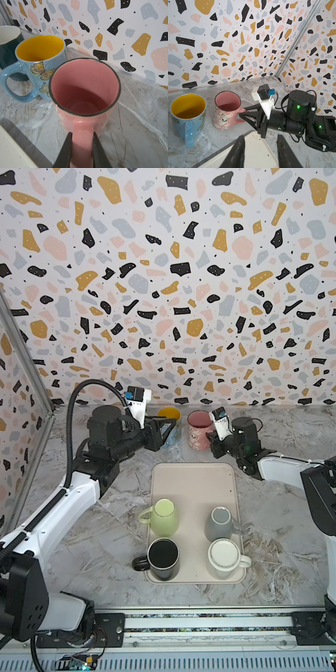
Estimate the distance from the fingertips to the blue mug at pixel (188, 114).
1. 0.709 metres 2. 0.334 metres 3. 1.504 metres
2

